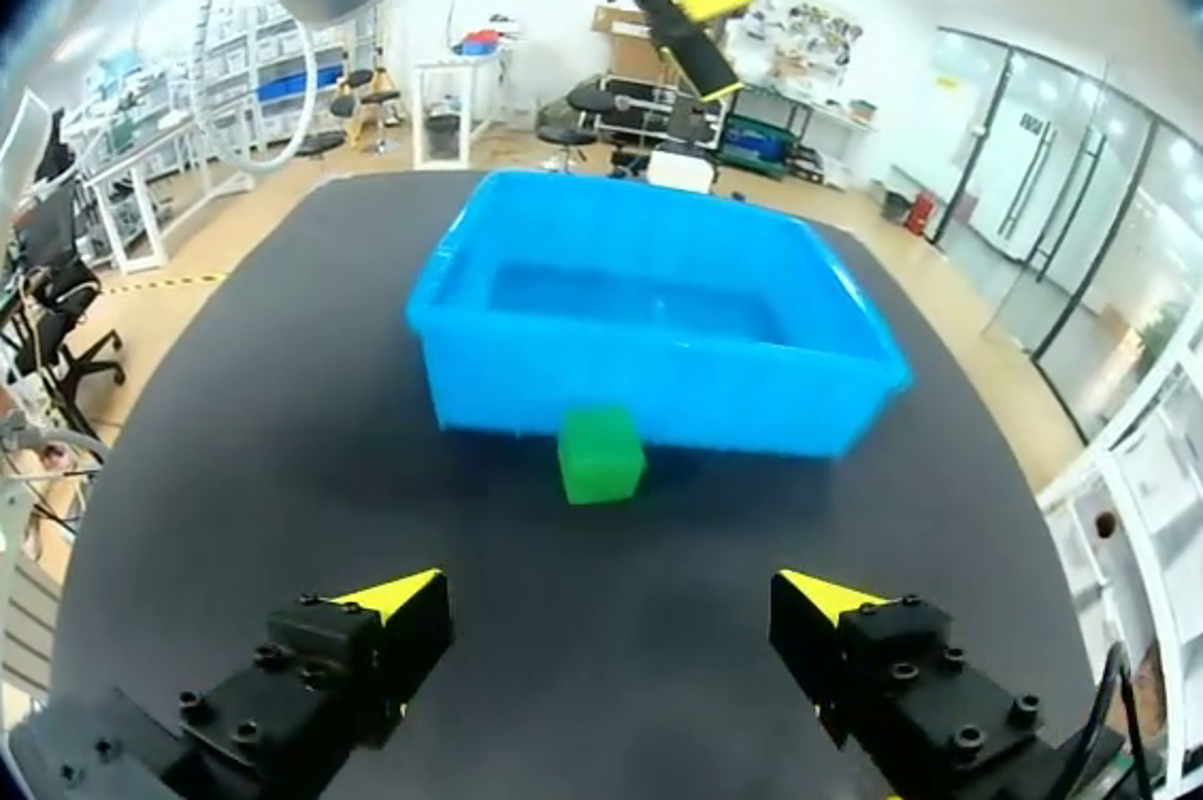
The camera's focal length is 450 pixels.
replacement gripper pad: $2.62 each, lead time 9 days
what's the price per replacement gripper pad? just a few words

$2.62 each

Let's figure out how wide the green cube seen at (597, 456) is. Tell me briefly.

Around 3.5 cm across.

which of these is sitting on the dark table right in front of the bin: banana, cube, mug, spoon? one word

Cube

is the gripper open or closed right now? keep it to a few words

Open, jaws wide apart

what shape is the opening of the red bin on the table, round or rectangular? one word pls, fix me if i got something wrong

Blue

